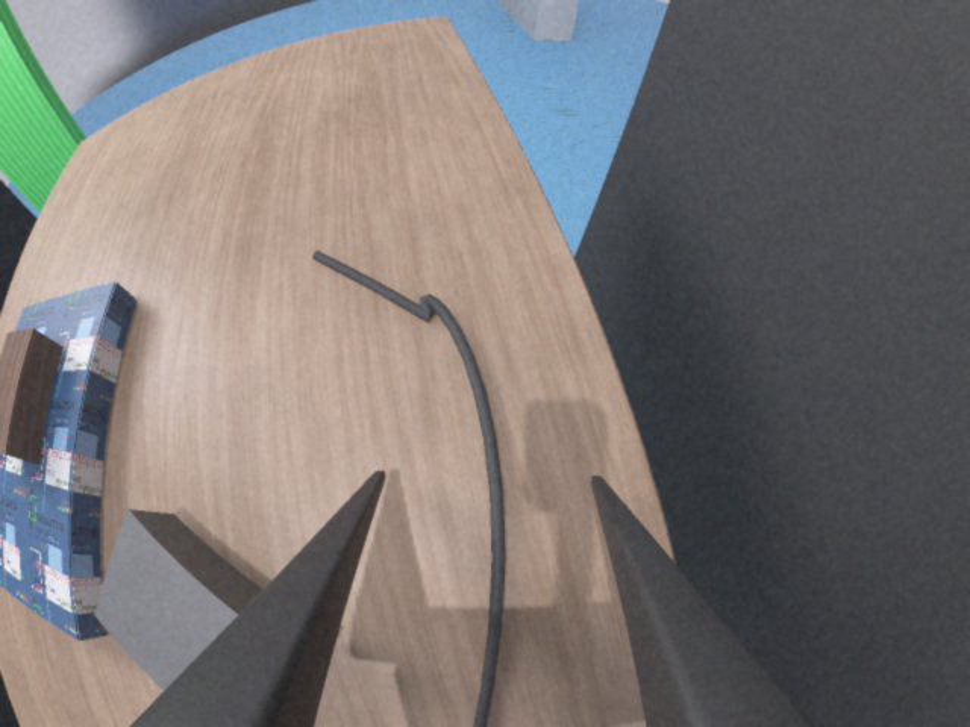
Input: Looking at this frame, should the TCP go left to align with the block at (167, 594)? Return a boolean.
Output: true
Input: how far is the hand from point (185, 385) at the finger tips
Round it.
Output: 16 centimeters, roughly.
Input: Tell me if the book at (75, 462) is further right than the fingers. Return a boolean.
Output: false
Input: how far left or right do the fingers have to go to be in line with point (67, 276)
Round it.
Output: 34 centimeters left.
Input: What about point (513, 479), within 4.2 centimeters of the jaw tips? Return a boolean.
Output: true
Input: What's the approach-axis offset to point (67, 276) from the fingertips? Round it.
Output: Something like 7 centimeters.
